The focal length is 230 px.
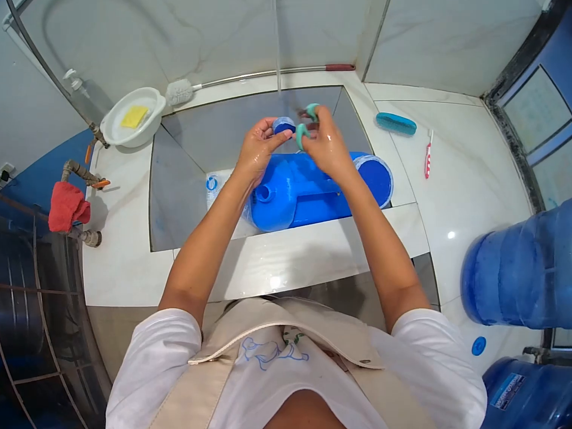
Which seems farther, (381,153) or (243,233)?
(243,233)

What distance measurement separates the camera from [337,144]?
0.331 m

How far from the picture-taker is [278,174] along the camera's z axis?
1.421ft

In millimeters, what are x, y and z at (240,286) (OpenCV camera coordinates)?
(-96, 151, 466)

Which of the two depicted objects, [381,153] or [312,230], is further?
[381,153]

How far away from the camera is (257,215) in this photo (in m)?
0.458

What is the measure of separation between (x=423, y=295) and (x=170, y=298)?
1.220 feet

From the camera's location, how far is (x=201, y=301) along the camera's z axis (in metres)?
0.318

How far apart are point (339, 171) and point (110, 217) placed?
57.5 cm

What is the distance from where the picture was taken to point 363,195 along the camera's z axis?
32.8cm

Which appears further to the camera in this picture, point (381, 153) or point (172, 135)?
point (172, 135)

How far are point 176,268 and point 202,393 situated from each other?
0.210m

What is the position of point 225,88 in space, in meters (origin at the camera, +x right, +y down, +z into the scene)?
(-0.184, -0.384, 0.615)

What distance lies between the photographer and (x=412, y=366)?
16.6 cm

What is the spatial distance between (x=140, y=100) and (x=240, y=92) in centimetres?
30.9

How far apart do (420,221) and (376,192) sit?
0.496 feet

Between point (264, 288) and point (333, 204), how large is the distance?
23.6cm

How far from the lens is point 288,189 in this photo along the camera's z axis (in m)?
0.435

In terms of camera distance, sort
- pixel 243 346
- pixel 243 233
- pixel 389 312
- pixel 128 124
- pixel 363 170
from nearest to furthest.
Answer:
1. pixel 243 346
2. pixel 389 312
3. pixel 363 170
4. pixel 128 124
5. pixel 243 233

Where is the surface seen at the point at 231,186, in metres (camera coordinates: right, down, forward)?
(-0.085, -0.044, 0.356)

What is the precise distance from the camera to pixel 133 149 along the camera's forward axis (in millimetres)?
556

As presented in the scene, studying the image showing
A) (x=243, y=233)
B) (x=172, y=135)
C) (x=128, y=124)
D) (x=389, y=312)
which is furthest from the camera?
(x=243, y=233)

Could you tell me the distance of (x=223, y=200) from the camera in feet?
1.146
